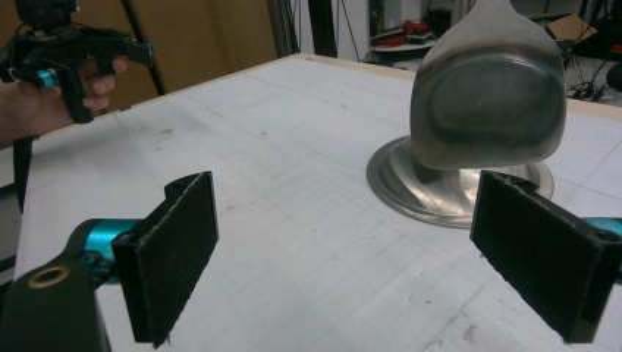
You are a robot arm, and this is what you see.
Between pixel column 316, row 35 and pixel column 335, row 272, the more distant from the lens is pixel column 316, row 35.
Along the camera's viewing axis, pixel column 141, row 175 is 0.36 m out.
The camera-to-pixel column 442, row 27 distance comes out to 2.84 m.
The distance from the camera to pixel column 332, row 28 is 1.49 m.
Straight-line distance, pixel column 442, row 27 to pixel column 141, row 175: 3.13 m.
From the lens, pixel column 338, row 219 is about 0.25 m away.
